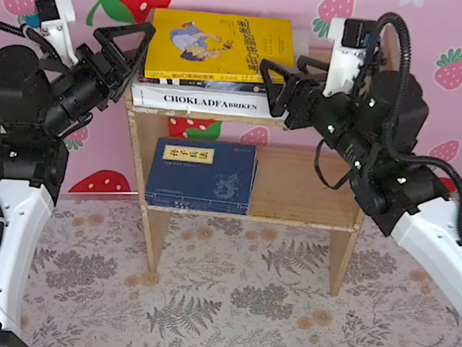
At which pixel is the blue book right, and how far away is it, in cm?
(212, 176), 91.4 cm
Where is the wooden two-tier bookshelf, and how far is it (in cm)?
(298, 192), 95.0 cm
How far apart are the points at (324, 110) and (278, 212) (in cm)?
30.0
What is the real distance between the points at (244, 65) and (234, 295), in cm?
49.9
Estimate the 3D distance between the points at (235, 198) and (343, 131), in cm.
28.5
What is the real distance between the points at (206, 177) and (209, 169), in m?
0.02
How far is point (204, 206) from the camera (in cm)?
89.5
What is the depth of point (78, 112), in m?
0.65
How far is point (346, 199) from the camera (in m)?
0.95
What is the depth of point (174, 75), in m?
0.71
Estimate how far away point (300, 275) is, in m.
1.10
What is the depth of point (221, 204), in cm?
88.8
